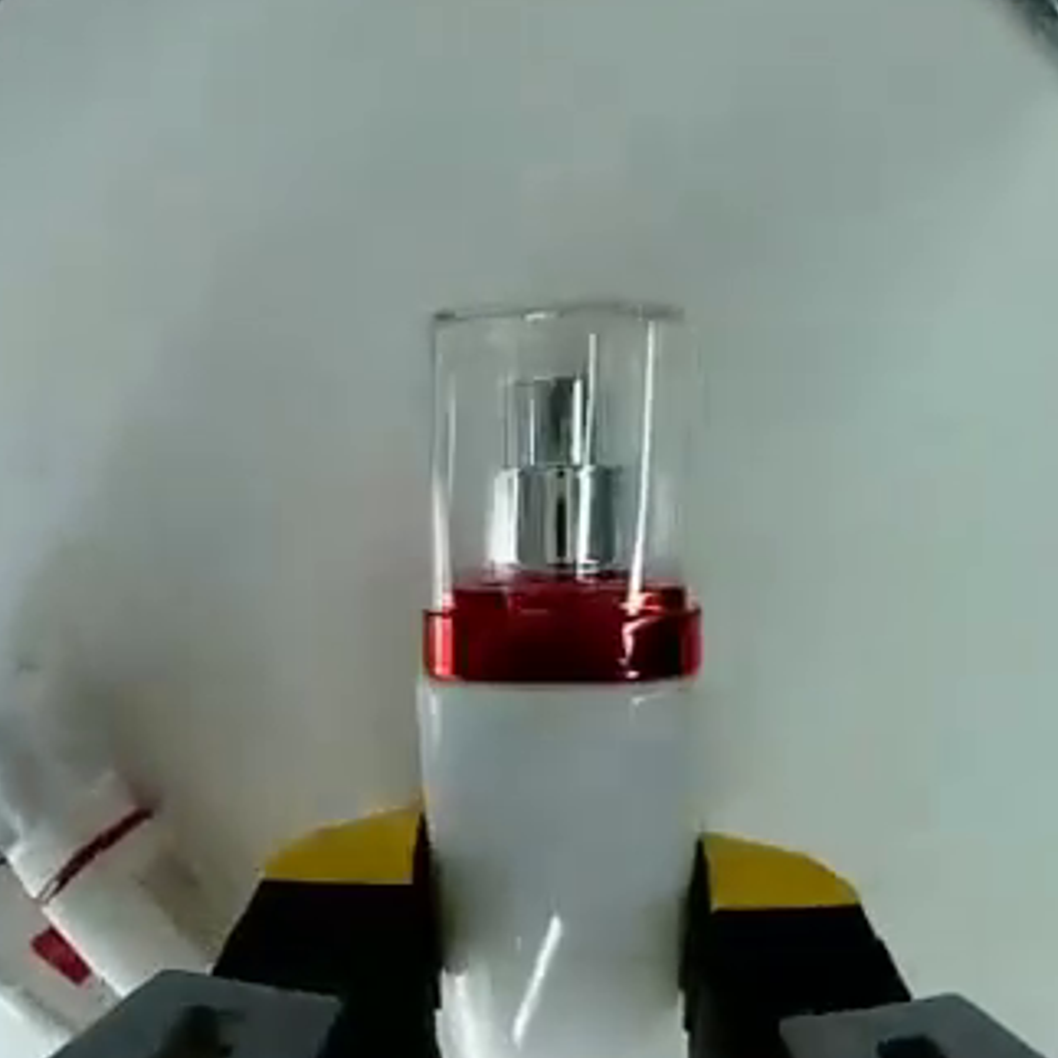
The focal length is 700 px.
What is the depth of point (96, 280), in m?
0.119
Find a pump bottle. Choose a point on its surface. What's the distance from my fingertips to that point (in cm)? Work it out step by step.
Where the fingertips would meet: at (620, 795), depth ≈ 12.8 cm
Pump bottle: at (555, 774), depth ≈ 8.1 cm
Forward = object depth − fingertip depth = 8.1 − 12.8 = -4.7 cm
Right of the fingertips ≈ -1.2 cm
Down from the fingertips ≈ -2.3 cm
Total distance = √(forward² + right² + down²) = √((-4.7)² + (-1.2)² + (-2.3)²) = 5.4 cm
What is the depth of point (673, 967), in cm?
8.8
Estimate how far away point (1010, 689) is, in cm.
12.5
